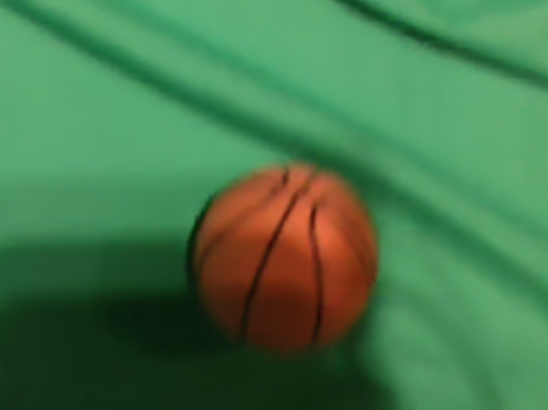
<question>Camera distance of the surface at (252, 39)? A rough figure will do. Don't use digits.</question>
<answer>thirty-eight centimetres</answer>
<question>Given the surface at (542, 178) and the surface at (259, 212), return the one closer to the camera.</question>
<answer>the surface at (259, 212)</answer>
<question>How far is the surface at (428, 219) from me, looking through this camera? A rough figure will do. Don't use digits.</question>
<answer>forty centimetres</answer>
